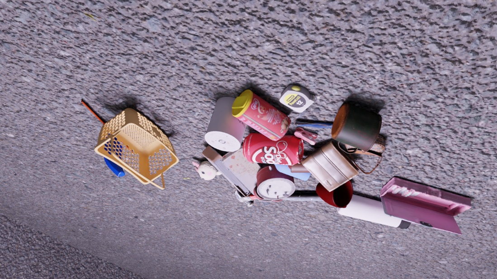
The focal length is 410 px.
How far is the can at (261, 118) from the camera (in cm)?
92.9
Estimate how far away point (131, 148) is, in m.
1.01
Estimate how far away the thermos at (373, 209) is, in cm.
127.4
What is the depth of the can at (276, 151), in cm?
104.0
